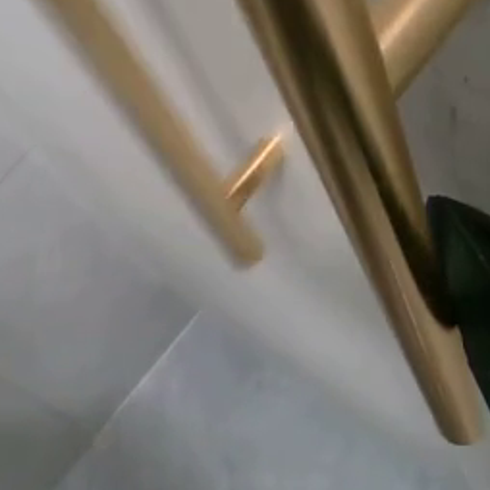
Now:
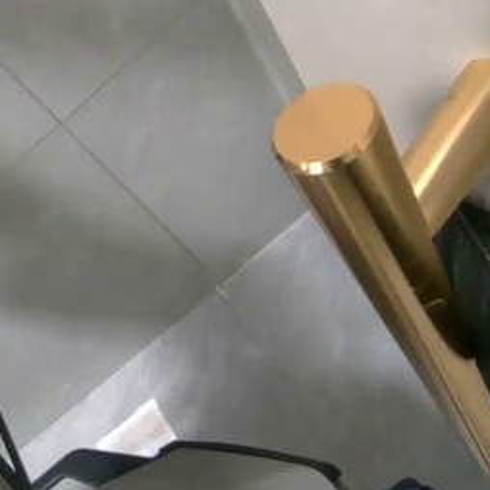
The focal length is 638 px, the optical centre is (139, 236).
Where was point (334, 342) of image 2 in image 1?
[217, 481]
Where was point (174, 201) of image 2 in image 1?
[23, 370]
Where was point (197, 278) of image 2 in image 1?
[68, 439]
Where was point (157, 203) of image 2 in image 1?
[4, 376]
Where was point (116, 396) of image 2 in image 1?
out of view
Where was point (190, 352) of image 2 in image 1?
out of view
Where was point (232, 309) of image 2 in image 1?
[112, 461]
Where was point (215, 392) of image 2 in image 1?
out of view
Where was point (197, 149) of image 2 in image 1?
[35, 314]
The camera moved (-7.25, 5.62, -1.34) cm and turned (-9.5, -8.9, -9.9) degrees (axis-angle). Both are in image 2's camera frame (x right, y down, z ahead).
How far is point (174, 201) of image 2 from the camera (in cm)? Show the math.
Match in image 1: (23, 370)
Lens distortion: small
Corrected for the turn = (23, 370) rotated by (9.5, 8.9, 9.9) degrees = (113, 249)
Shift in x = 113 - 174 = -61 px
Pixels from centre = 113 - 139 = -26 px
Depth = (focal length * move right - pixels from centre * move ahead) / shift = (638 * (-7.25) - (-26) * (-1.34)) / (-61) = (-4625.5 - 34.84) / (-61) = -4660.34 / (-61) = 76.4 cm
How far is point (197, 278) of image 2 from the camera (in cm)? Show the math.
Match in image 1: (68, 439)
Lens distortion: small
Corrected for the turn = (68, 439) rotated by (9.5, 8.9, 9.9) degrees = (144, 320)
Shift in x = 144 - 197 = -53 px
Pixels from centre = 144 - 139 = 5 px
Depth = (focal length * move right - pixels from centre * move ahead) / shift = (638 * (-7.25) - 5 * (-1.34)) / (-53) = (-4625.5 - (-6.7)) / (-53) = -4618.8 / (-53) = 87.1 cm
